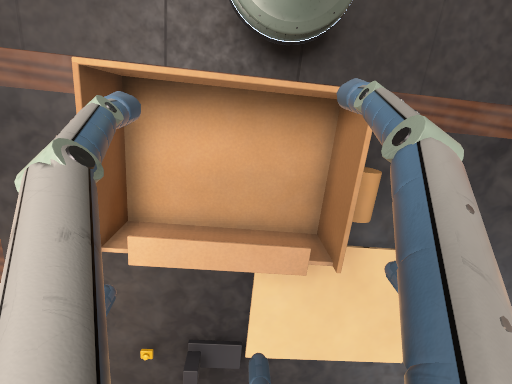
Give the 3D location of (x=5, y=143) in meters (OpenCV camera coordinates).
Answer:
(-0.431, -0.084, 0.468)

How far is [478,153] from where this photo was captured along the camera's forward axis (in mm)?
513

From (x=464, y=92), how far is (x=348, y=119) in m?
1.142

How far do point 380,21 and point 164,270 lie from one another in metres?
1.224

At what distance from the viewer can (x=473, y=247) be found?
4.5 cm

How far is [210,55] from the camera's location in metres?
1.108

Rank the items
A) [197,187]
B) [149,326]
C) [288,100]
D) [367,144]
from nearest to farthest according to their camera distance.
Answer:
[367,144]
[288,100]
[197,187]
[149,326]

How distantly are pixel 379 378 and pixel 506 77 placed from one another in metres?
1.348

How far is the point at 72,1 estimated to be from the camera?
1.031 m

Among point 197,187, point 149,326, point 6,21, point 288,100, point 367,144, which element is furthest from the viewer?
point 6,21

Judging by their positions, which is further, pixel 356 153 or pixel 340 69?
pixel 340 69

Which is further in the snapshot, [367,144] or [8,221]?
[8,221]

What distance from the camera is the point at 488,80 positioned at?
1.189 m

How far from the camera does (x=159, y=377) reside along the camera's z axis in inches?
25.23

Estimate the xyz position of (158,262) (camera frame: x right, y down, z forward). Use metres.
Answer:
(-0.151, 0.109, 0.419)

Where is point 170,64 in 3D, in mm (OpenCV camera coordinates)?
(-350, -522, 1111)

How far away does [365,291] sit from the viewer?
585 millimetres

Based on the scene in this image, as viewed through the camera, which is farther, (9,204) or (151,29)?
(151,29)

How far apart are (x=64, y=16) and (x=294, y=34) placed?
0.893 meters

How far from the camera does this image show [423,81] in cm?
117.7

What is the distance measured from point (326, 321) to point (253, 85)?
1.704 ft

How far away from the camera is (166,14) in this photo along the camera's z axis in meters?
1.058

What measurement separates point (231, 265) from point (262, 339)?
0.949ft
